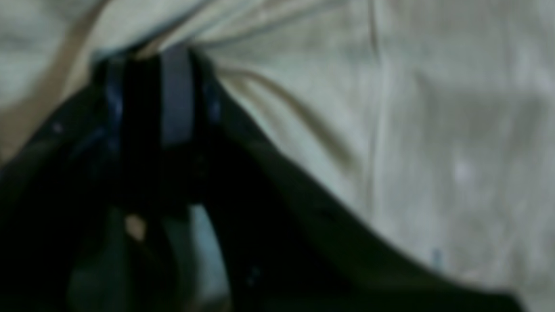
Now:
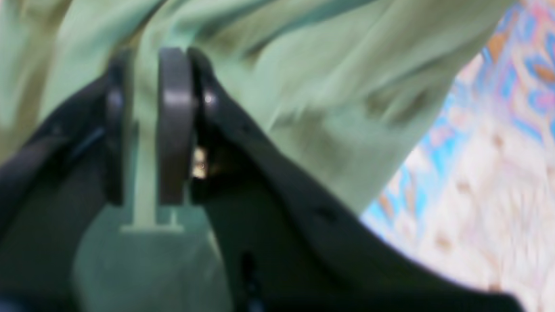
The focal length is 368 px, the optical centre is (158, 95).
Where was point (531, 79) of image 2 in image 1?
out of view
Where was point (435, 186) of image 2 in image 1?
out of view
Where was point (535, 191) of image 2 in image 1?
out of view
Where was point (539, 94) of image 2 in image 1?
out of view
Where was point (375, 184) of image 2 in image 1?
out of view
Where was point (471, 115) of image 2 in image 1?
out of view
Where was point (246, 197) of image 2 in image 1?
on the gripper
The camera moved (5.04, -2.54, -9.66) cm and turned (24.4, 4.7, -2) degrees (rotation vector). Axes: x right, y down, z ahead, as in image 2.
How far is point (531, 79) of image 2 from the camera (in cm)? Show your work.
In image 1: out of view, so can't triangulate
Estimated depth ≈ 21.0 cm
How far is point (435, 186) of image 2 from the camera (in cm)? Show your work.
In image 1: out of view, so can't triangulate
Estimated depth ≈ 19.7 cm
